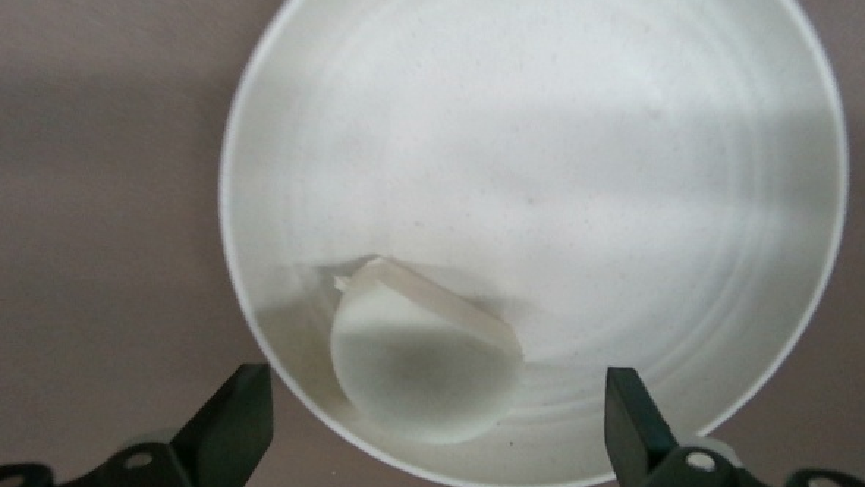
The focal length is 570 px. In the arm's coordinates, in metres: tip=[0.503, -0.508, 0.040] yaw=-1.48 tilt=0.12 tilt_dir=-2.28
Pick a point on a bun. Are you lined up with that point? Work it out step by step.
Bun: pixel (421, 364)
Where the gripper would land: (436, 359)
Offset right in the picture ≈ -0.005 m
Offset up in the picture ≈ -0.002 m
Picture right, in the arm's axes = (cos(yaw), sin(yaw)) = (cos(-1.48), sin(-1.48)) = (0.091, -0.996)
Picture up, in the arm's axes = (-sin(yaw), cos(yaw)) = (0.996, 0.091)
Move = offset right × picture right + offset up × picture up = -0.005 × (0.091, -0.996) + (-0.002) × (0.996, 0.091) = (-0.002, 0.005) m
New position = tip + move = (0.503, -0.508) + (-0.002, 0.005) = (0.501, -0.503) m
Distance to move = √((-0.002)² + 0.005²) = 0.005 m
Lined up (within 0.02 m)? 0.005 < 0.02, so yes
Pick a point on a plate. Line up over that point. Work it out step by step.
Plate: pixel (587, 122)
Where the gripper would land: (436, 359)
Offset right in the picture ≈ 0.055 m
Offset up in the picture ≈ 0.076 m
Picture right, in the arm's axes = (cos(yaw), sin(yaw)) = (cos(-1.48), sin(-1.48)) = (0.091, -0.996)
Picture up, in the arm's axes = (-sin(yaw), cos(yaw)) = (0.996, 0.091)
Move = offset right × picture right + offset up × picture up = 0.055 × (0.091, -0.996) + 0.076 × (0.996, 0.091) = (0.081, -0.048) m
New position = tip + move = (0.503, -0.508) + (0.081, -0.048) = (0.584, -0.556) m
Distance to move = √(0.081² + (-0.048)²) = 0.094 m
Lined up already (within 0.02 m)? 0.094 ≥ 0.02, so no
